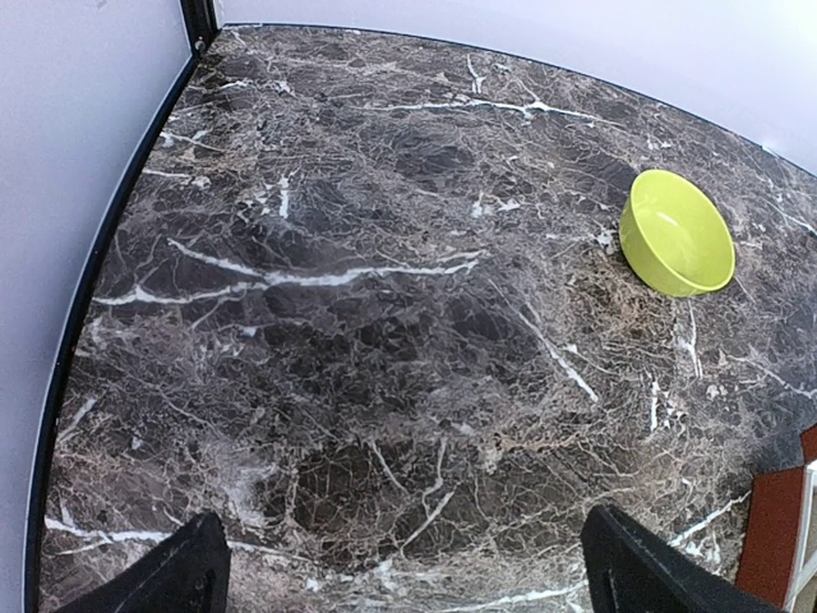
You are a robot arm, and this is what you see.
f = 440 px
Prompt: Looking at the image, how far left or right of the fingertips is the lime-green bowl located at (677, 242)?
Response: Right: 24.8 cm.

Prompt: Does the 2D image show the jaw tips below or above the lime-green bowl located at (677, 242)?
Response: Below.

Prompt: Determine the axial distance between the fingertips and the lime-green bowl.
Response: 27.1 cm.

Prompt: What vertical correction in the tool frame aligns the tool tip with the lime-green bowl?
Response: Up: 0.5 cm.

